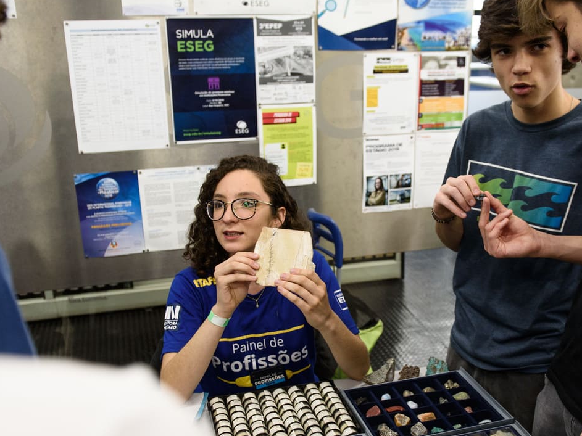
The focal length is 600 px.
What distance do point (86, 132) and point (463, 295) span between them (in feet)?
6.67

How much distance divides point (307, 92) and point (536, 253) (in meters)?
1.82

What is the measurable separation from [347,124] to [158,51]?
1.05 metres

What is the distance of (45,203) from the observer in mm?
3136

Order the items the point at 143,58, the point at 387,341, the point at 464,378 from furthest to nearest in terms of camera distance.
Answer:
the point at 387,341 → the point at 143,58 → the point at 464,378

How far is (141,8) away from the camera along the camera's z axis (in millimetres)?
3010

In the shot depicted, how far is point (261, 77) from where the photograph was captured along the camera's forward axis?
10.5ft

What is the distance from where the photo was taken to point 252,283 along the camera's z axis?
199cm

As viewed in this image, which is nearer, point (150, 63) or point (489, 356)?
point (489, 356)

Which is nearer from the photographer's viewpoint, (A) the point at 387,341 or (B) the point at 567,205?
(B) the point at 567,205

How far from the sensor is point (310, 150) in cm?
335

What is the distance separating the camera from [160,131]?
3.16 metres

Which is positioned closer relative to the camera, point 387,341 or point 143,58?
point 143,58

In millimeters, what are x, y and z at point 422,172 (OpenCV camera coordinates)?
(777, -264, 3507)

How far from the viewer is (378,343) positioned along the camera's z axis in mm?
3928

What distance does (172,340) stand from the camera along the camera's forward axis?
77.4 inches

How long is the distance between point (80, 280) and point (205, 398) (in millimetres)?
1679

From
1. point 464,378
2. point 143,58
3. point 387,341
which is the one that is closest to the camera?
point 464,378

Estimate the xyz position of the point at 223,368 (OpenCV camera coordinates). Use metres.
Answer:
(-0.22, 0.51, 2.02)

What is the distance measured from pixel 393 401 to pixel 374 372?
0.86 feet

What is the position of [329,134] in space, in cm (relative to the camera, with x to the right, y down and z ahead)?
(22, -46, 335)

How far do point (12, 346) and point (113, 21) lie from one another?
8.66 feet

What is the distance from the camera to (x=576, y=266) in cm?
193
